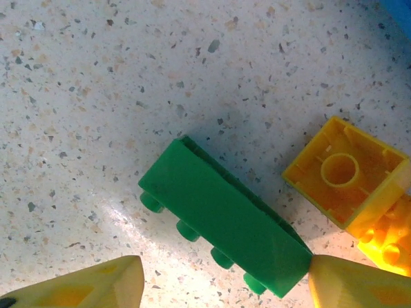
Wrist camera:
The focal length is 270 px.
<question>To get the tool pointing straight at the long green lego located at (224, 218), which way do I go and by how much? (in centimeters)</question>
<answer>left: 0.1 cm and up: 2.2 cm</answer>
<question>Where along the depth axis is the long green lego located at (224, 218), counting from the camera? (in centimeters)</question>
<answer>about 8.3 cm</answer>
